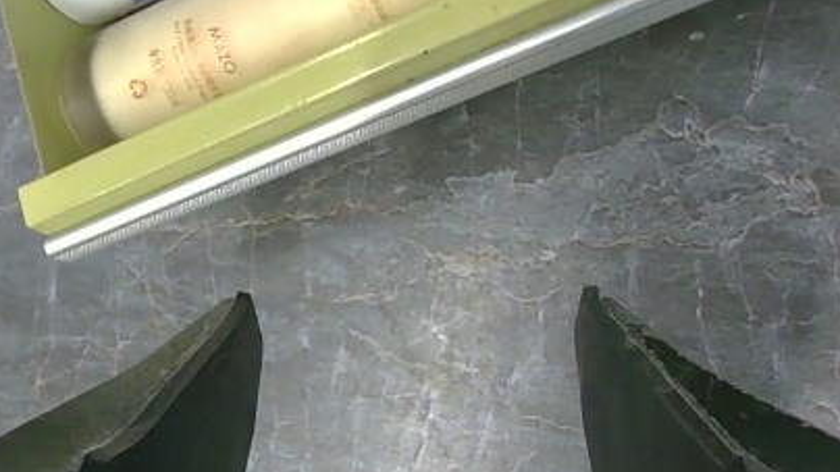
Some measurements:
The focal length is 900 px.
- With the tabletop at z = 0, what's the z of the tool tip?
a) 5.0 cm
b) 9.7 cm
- b)
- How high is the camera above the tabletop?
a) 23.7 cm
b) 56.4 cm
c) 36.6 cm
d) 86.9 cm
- a)
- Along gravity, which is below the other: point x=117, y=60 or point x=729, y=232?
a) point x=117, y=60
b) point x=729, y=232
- b)
